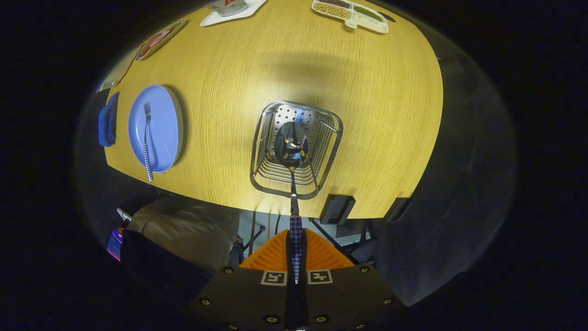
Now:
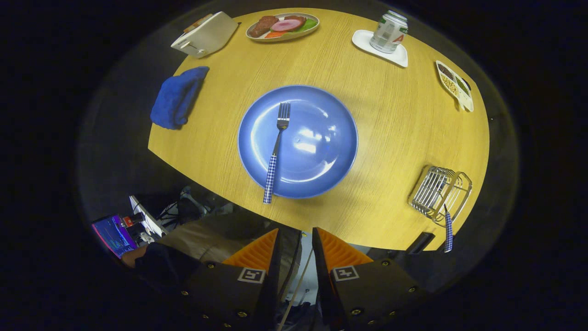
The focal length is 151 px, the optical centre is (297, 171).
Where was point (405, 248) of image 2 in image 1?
[307, 211]
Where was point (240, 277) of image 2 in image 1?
on the gripper
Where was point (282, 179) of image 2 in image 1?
[157, 159]
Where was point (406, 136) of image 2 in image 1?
[239, 82]
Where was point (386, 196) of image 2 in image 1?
[234, 153]
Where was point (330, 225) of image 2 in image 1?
[203, 190]
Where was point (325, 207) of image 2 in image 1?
[190, 174]
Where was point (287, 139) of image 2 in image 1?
[152, 128]
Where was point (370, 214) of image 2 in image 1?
[228, 174]
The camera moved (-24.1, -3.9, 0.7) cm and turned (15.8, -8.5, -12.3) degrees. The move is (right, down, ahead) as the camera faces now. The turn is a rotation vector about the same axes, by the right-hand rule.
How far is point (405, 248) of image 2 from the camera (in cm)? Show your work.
In image 1: (307, 211)
Lens distortion: too large to triangulate
Depth ≈ 26.0 cm
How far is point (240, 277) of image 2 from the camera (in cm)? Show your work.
In image 1: it moves with the camera, so can't triangulate
Depth ≈ 5.8 cm
